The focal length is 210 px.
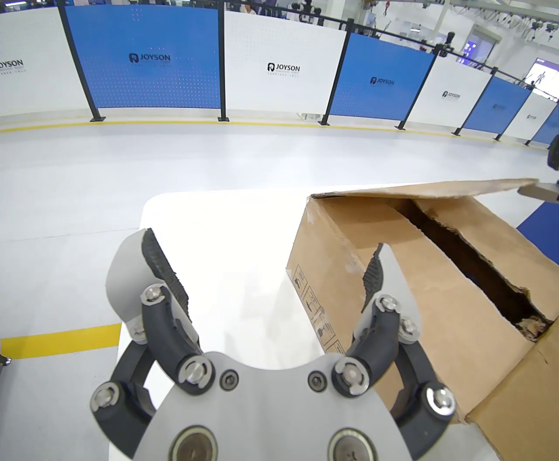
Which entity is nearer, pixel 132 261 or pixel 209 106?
pixel 132 261

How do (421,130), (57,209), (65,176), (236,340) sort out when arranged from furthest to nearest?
(421,130) → (65,176) → (57,209) → (236,340)

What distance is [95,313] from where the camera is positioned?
2.942 ft

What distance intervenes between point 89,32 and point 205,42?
3.549 ft

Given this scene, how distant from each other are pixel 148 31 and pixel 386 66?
2.806 meters

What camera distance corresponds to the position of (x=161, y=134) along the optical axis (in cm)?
214.5

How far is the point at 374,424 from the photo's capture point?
0.163ft

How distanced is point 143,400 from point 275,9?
3.092 m

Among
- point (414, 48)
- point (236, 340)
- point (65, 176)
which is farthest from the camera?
point (414, 48)

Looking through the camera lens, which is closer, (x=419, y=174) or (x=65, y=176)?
(x=65, y=176)

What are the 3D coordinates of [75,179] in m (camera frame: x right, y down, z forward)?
(-1.480, -0.414, 1.501)

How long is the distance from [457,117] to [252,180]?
13.188 feet

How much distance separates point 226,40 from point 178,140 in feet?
3.793

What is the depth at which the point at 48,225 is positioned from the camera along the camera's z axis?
1190 mm

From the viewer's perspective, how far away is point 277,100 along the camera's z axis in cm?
259.9

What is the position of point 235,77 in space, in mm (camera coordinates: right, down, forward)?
(-403, -1784, 2321)

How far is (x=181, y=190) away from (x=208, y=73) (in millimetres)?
1579

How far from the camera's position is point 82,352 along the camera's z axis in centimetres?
77.9

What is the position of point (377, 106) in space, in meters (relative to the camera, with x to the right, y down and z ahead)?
(1.563, -1.870, 2.964)

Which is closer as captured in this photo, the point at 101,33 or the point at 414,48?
the point at 101,33

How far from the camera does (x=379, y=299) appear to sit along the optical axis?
8.6 cm

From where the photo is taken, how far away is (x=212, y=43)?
204.7 centimetres

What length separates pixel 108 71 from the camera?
6.470ft
